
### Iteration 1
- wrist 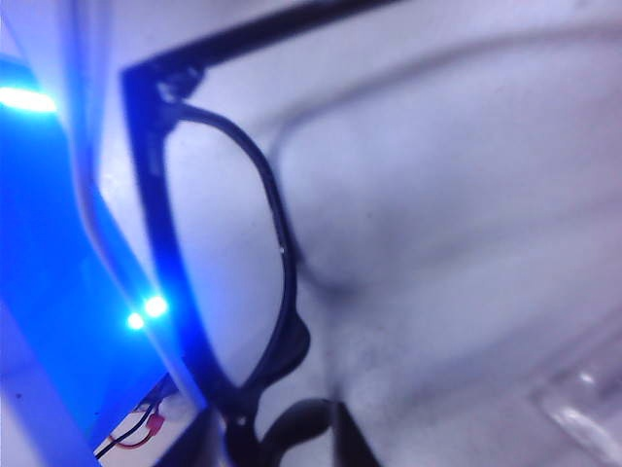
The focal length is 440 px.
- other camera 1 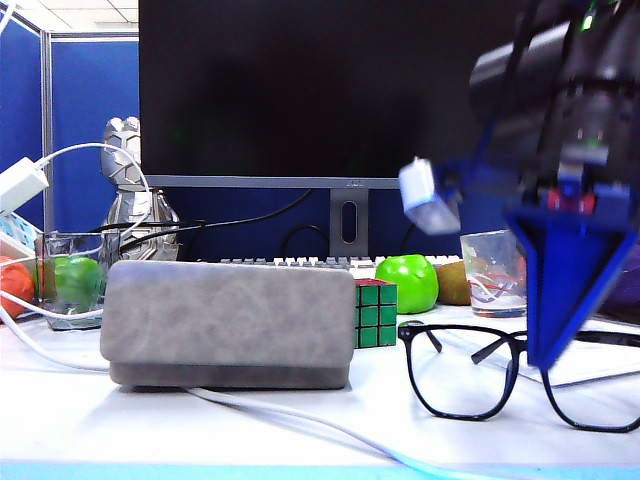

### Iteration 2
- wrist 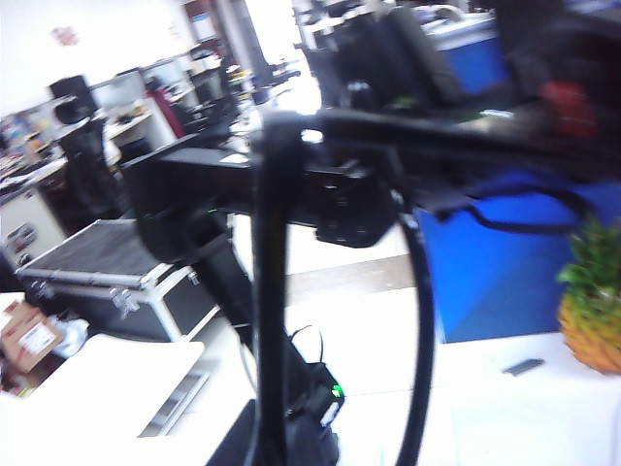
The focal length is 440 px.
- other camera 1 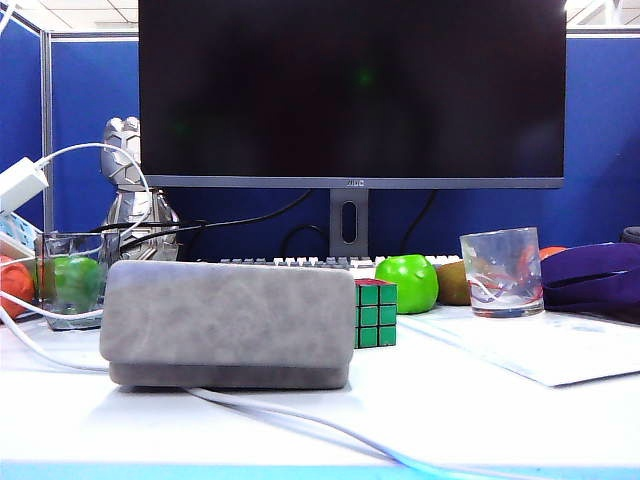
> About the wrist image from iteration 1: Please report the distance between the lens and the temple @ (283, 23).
4.5 inches.
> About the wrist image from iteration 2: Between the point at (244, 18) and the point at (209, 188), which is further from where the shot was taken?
The point at (244, 18).
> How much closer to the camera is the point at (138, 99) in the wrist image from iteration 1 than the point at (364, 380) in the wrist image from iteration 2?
22.1 inches.
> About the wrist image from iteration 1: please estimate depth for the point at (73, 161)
5.5 inches.
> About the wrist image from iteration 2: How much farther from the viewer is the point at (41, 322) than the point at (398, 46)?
70.4 inches.
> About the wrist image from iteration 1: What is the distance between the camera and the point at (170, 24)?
4.8 inches.
